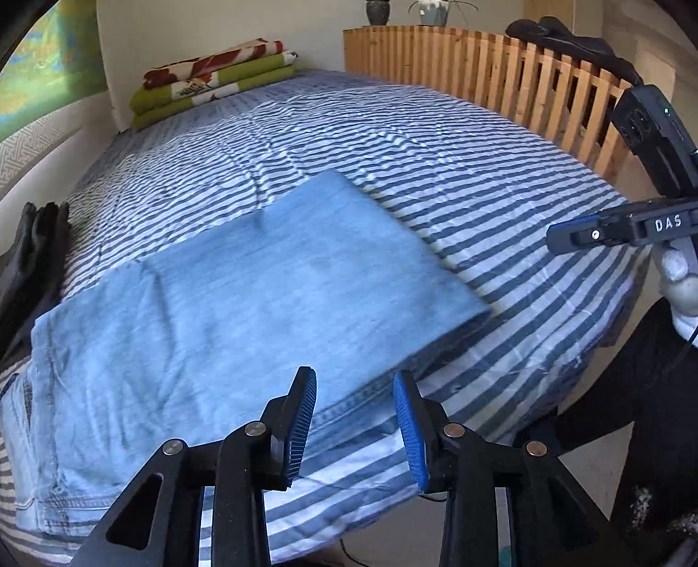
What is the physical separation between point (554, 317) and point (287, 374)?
237mm

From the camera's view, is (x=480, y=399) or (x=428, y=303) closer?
(x=480, y=399)

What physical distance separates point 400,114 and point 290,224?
480mm

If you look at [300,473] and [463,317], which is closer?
[300,473]

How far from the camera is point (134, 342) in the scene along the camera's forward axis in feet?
0.664

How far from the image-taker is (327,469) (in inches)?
5.94

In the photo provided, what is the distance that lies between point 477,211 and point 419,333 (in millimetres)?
206

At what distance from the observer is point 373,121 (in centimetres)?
53.9

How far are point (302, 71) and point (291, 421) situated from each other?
192.3 centimetres

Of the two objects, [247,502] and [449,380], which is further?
[449,380]

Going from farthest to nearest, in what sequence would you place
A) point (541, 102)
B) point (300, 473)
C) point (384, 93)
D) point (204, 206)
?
point (384, 93), point (541, 102), point (204, 206), point (300, 473)

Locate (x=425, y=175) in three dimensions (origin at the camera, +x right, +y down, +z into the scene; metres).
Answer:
(0.108, -0.155, 0.375)

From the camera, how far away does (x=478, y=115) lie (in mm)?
603

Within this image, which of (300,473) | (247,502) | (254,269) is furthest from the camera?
(254,269)

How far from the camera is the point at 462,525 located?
3.9cm

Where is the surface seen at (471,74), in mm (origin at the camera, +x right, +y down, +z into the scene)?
(374, -664, 648)

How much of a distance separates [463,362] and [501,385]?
1.41 inches

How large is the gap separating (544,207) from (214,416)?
458 millimetres

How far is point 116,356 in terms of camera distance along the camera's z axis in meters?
0.191

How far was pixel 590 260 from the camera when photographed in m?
0.255

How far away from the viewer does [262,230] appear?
28.0 centimetres

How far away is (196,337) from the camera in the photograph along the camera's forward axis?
20.6 centimetres

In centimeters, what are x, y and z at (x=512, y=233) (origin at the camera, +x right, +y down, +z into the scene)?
(19.0, -6.1, 28.8)
